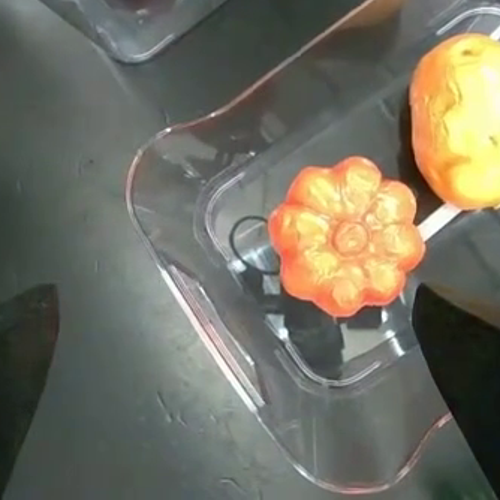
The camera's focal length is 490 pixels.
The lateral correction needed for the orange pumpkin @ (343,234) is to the right.
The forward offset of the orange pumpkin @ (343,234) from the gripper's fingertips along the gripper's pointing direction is 0.125m.
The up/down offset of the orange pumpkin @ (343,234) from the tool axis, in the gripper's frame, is 0.029m down.
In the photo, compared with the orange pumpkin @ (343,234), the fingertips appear lower.
